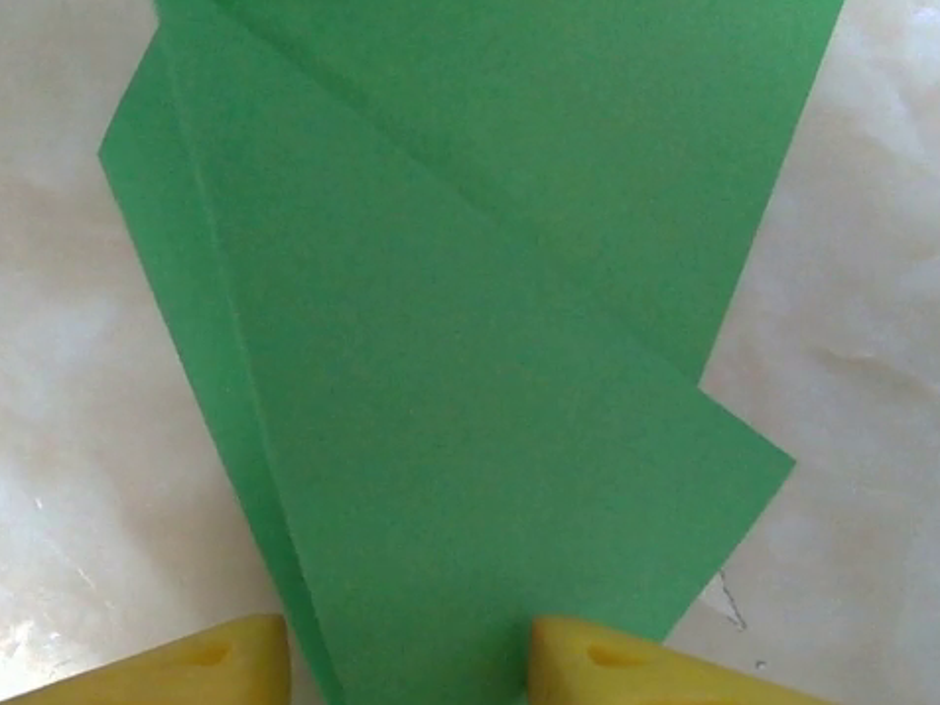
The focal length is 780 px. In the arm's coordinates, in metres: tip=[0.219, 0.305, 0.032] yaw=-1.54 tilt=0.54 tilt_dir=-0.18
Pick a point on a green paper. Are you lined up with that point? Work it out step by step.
Green paper: at (592, 50)
Spot straight below the gripper: (406, 644)
Gap right in the image ≈ 0.030 m
Gap up in the image ≈ 0.083 m
Image right, in the arm's axes = (cos(yaw), sin(yaw)) = (cos(-1.54), sin(-1.54)) = (0.031, -1.000)
Image up, in the arm's axes = (-sin(yaw), cos(yaw)) = (1.000, 0.031)
Move = gap right × image right + gap up × image up = 0.030 × (0.031, -1.000) + 0.083 × (1.000, 0.031) = (0.084, -0.027) m
Target = tip + move = (0.219, 0.305) + (0.084, -0.027) = (0.303, 0.278) m
Distance to move = √(0.084² + (-0.027)²) = 0.088 m
Lined up (within 0.02 m)? 0.088 ≥ 0.02, so no
